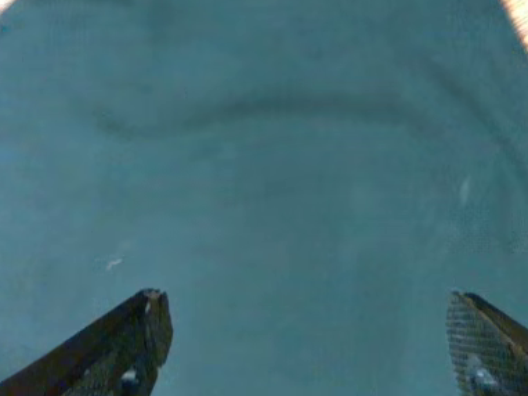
Operator: Left or right: which way must the jaws travel to line up with the fabric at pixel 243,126?
Robot: Left.
Operator: How far away along the pointing direction is the fabric from the gripper fingertips?
Robot: 16.6 cm.
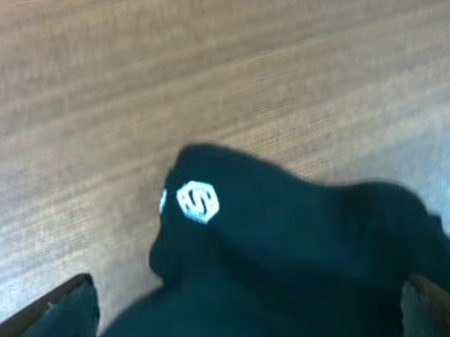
Operator: Left or right: which way must the jaws travel to line up with the round white logo at pixel 197,198?
Robot: Left.
Operator: How far away along the pointing direction is the fabric at pixel 287,255 from the gripper fingertips?
Robot: 8.2 cm.
